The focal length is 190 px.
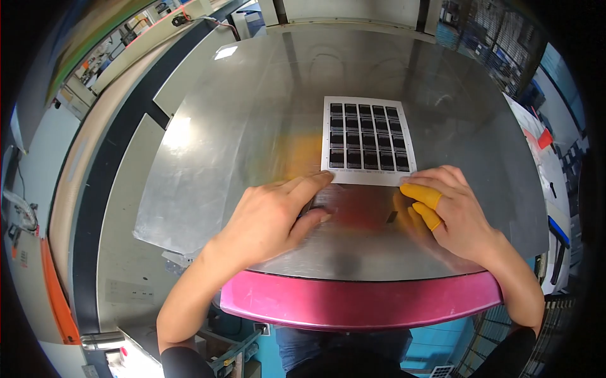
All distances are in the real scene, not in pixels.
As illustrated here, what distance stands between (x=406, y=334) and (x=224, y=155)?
0.643 m

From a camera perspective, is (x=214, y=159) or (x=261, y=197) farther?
(x=214, y=159)

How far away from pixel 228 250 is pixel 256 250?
0.034 m

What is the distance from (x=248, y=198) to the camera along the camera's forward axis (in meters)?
0.220

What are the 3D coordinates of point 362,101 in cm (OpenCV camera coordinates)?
(11.9, -17.7, 31.4)

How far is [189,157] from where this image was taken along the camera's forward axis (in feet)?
1.092

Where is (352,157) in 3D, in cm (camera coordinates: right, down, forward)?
(8.2, -6.0, 27.9)

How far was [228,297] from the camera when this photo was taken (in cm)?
23.4

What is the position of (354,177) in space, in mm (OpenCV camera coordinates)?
(80, -28, 265)

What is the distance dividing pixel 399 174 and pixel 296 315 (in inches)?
9.53

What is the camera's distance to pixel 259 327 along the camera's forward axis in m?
0.938

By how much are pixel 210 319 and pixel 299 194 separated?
128.2cm

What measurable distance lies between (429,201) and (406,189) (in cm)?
4.1

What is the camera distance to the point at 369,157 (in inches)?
10.78

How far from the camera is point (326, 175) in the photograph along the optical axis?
0.756ft

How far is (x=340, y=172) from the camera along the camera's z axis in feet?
0.894

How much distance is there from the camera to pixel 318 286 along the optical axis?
22.4 centimetres

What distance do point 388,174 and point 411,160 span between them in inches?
2.00

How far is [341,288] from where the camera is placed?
0.220 m
